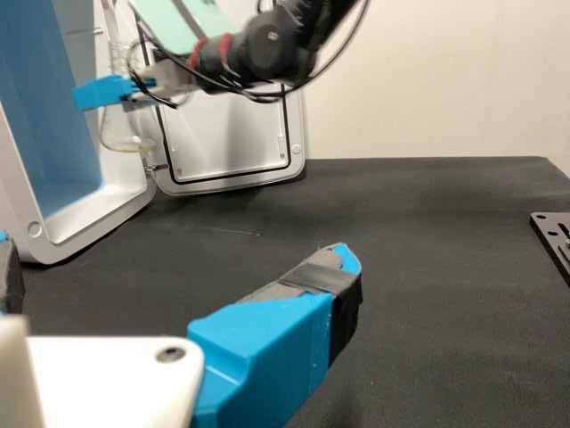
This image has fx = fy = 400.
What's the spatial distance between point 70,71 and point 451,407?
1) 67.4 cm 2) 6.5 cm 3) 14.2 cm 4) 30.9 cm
1) 67.4 cm
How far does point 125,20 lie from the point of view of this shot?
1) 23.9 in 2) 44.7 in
1) 23.9 in
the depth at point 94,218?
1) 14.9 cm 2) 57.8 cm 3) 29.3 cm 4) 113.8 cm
2) 57.8 cm
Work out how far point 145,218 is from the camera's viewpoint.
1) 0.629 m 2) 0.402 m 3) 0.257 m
1) 0.629 m
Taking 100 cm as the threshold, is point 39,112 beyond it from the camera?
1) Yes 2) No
2) No
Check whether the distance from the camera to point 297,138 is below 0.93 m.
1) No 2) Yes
2) Yes
